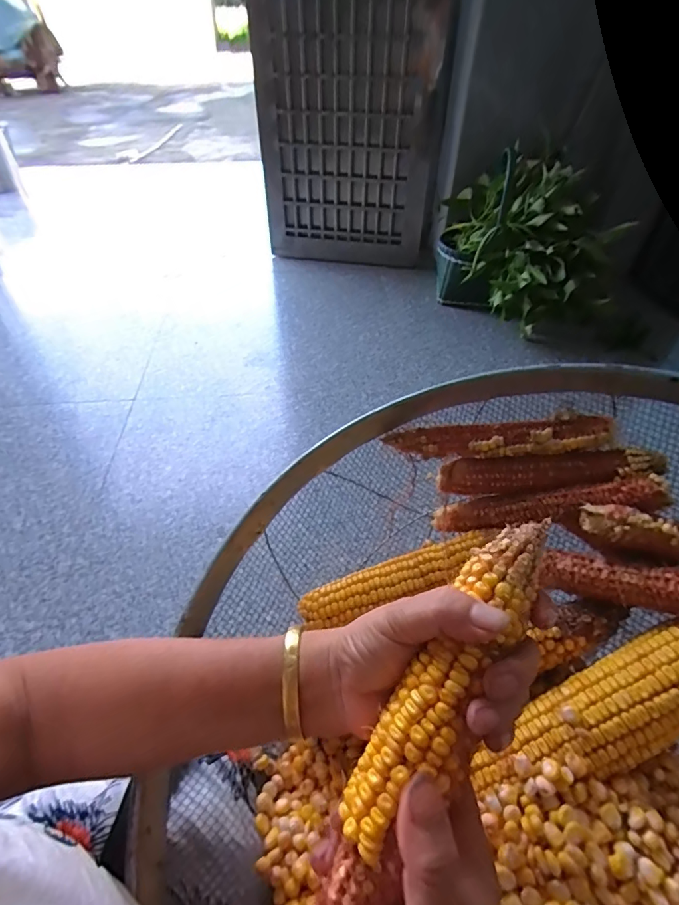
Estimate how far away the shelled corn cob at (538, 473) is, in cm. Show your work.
Edges: (438, 480), (665, 464)
Actual size: about 18.4 cm
Size in the image = sqrt((665 - 438)^2 + (480 - 464)^2) = 228 px
Focal length: about 450 px
Distance from the camera = focal length * actual size / size in the image = 450 * 18.4 / 228 = 36.3 cm
